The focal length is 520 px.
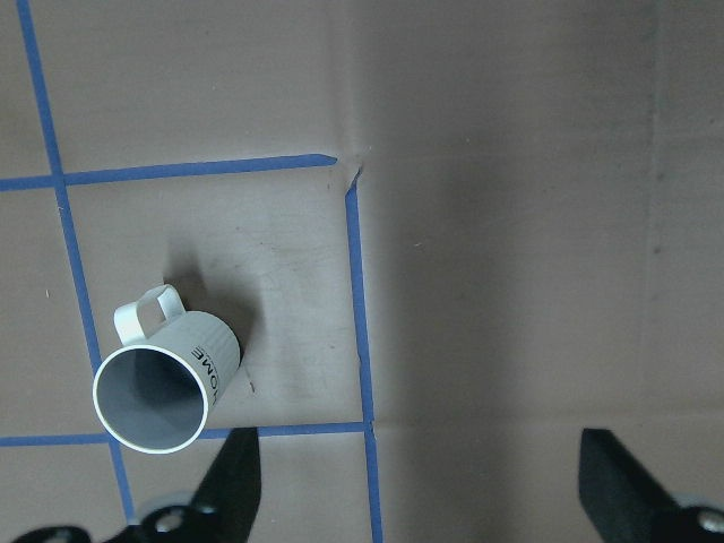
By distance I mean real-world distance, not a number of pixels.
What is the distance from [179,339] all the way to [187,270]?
0.258ft

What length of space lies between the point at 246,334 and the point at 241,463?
339 mm

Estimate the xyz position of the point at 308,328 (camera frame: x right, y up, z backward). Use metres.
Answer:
(-0.049, -0.048, -0.457)

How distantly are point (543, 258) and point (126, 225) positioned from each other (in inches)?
13.75

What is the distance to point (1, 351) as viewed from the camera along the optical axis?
0.473m

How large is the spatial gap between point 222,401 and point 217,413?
0.045ft

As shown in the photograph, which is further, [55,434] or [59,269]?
[55,434]

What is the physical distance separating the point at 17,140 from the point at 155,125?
0.116 m

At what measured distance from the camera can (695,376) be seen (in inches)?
17.82

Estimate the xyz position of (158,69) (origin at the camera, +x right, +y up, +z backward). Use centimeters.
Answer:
(-16.1, 15.9, -40.9)

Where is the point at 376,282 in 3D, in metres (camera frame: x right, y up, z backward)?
(0.009, -0.007, -0.444)

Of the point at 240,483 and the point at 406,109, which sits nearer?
the point at 240,483

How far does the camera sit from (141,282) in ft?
1.488

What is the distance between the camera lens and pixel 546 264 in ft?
1.425

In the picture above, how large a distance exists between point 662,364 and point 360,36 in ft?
1.214

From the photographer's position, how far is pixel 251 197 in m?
0.431

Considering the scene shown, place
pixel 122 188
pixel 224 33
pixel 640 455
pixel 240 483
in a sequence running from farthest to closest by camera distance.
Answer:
pixel 640 455, pixel 122 188, pixel 224 33, pixel 240 483

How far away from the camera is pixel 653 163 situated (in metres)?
0.411

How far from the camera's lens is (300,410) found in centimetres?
47.6

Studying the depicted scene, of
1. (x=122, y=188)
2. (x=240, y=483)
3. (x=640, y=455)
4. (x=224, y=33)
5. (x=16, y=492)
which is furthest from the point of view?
(x=16, y=492)

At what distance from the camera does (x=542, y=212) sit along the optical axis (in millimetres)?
424

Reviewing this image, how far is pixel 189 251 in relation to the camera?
0.445 m

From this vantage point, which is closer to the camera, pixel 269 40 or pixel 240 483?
pixel 240 483
